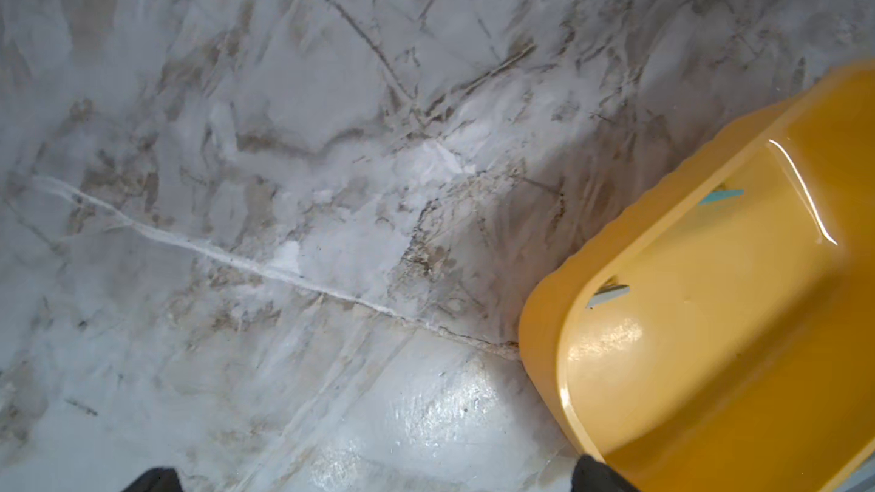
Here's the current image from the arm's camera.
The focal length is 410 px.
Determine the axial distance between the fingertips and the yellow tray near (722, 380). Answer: Around 14.1 cm forward.
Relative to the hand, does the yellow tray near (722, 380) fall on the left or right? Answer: Confirmed: right.
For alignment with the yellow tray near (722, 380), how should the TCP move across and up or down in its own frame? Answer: It's 22.5 cm right and 10.2 cm down in the gripper's frame.
